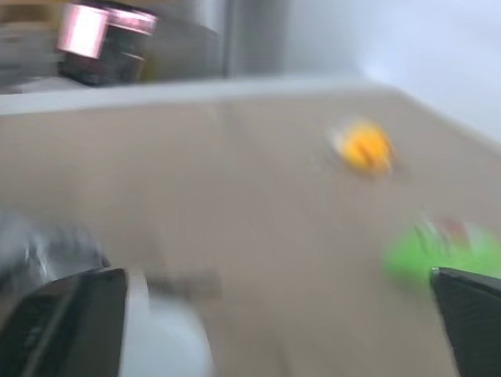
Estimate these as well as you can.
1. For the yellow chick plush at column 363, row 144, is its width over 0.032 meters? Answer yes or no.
Yes
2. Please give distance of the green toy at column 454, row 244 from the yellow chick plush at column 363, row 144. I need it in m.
Approximately 0.233 meters.
